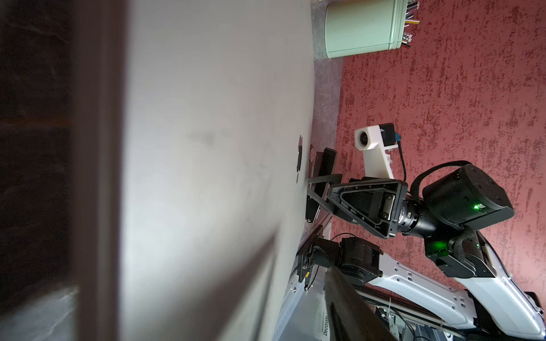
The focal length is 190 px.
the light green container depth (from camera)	41.5 centimetres
